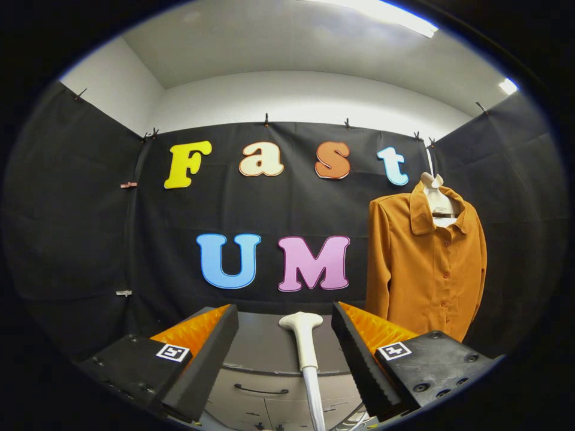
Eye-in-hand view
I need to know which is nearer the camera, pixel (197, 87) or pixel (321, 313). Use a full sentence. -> Pixel (197, 87) and pixel (321, 313) differ in depth, and the closer of them is pixel (321, 313).
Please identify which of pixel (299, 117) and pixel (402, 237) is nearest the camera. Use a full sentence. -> Comparing pixel (299, 117) with pixel (402, 237), the nearer to the camera is pixel (402, 237).
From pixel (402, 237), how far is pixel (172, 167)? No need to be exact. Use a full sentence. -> A string stretched from pixel (402, 237) to pixel (172, 167) would measure 1.22 m.
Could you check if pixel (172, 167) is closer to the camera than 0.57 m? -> no
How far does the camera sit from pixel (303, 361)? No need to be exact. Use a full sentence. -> Measured from the camera, pixel (303, 361) is 0.27 m away.
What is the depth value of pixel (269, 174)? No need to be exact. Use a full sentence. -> Pixel (269, 174) lies at roughly 1.06 m from the camera.
